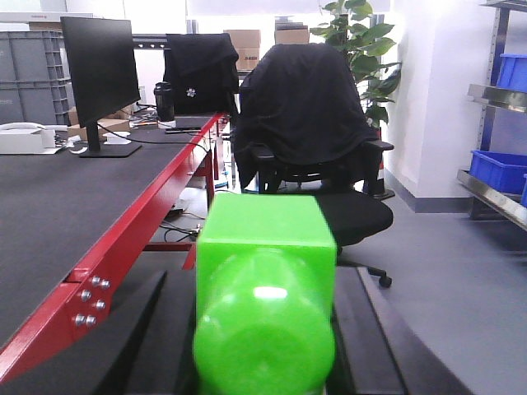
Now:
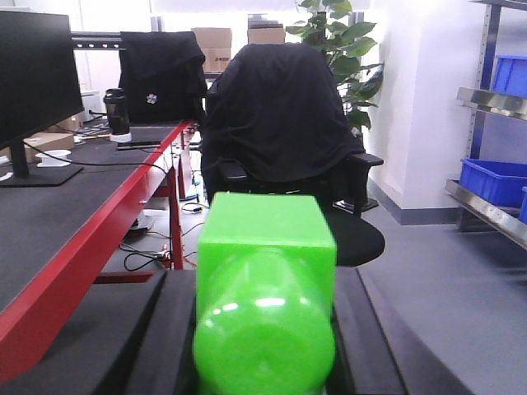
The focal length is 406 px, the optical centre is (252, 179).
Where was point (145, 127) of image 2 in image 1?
[185, 116]
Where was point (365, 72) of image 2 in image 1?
[384, 70]
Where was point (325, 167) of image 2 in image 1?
[346, 153]
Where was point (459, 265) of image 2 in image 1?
[467, 246]
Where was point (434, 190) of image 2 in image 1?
[446, 180]
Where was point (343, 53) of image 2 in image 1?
[364, 52]
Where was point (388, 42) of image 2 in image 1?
[406, 42]
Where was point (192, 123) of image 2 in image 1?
[225, 115]
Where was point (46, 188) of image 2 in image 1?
[122, 160]
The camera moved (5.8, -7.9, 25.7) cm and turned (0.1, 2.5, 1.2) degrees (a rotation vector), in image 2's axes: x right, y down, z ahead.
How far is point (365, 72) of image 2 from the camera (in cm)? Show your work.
In image 1: (384, 70)
Lens distortion: small
With the camera's turn undone = (384, 70) rotated by (-0.1, -2.5, -1.2) degrees = (362, 70)
Parallax in x = 362 - 365 = -3 px, too small to triangulate
Estimated depth ≈ 286.0 cm
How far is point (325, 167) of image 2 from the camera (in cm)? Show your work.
In image 1: (346, 153)
Lens distortion: small
With the camera's turn undone = (346, 153) rotated by (-0.1, -2.5, -1.2) degrees = (327, 152)
Parallax in y = 152 - 167 = -15 px
Pixels from centre = 152 - 179 = -27 px
Depth = (focal length · move down - pixels from centre · move ahead) / parallax = (406 · (-7.9) - (-27) · 25.7) / (-15) = (-3207.4 - (-693.9)) / (-15) = -2513.5 / (-15) = 167.6 cm
